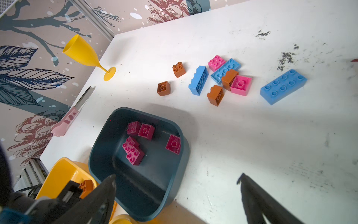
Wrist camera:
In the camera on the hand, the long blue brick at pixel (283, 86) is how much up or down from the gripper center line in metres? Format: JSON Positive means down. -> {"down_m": -0.021}
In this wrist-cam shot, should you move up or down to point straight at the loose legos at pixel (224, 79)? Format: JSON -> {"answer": "up"}
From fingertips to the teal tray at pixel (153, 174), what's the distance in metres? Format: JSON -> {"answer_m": 0.222}
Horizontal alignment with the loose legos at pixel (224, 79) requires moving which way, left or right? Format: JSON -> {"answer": "right"}
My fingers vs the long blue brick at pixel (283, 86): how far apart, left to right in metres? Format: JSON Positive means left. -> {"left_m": -0.190}
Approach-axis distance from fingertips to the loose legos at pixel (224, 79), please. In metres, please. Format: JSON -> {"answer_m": 0.211}
